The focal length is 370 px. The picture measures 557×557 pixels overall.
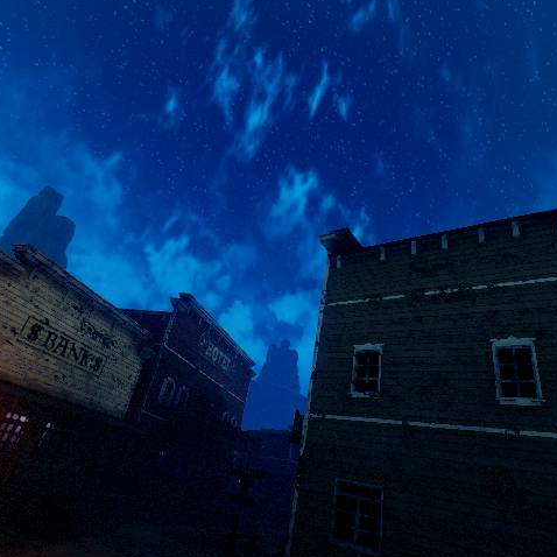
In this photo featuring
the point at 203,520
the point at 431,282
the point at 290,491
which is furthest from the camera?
the point at 290,491

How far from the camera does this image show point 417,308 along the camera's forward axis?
39.4 feet

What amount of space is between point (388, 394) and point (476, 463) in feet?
8.88

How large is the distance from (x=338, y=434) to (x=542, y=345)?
19.7 feet

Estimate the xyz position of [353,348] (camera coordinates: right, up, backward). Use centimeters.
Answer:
(250, -236, -1258)

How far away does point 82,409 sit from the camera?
52.7 ft

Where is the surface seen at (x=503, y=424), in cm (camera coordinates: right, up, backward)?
(548, -356, -926)

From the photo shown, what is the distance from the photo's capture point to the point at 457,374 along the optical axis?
34.1 feet

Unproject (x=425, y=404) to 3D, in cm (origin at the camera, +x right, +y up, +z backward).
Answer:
(407, -350, -1047)

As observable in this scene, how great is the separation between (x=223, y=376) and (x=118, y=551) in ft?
63.7

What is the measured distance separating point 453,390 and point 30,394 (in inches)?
554

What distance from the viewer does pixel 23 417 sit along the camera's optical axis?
14.7 meters

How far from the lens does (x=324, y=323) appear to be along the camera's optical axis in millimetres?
13765

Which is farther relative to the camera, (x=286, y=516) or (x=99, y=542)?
(x=286, y=516)

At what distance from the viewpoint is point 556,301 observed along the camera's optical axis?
9.92 m

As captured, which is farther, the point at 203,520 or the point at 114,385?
the point at 203,520

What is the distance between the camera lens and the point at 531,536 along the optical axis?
805cm

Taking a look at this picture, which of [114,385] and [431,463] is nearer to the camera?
[431,463]

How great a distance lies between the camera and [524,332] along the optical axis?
393 inches

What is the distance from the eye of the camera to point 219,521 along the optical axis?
2429cm

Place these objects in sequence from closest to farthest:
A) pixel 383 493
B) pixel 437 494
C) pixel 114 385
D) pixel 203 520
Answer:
pixel 437 494
pixel 383 493
pixel 114 385
pixel 203 520

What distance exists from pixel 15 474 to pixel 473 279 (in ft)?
59.0

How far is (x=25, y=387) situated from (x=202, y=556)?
939 centimetres
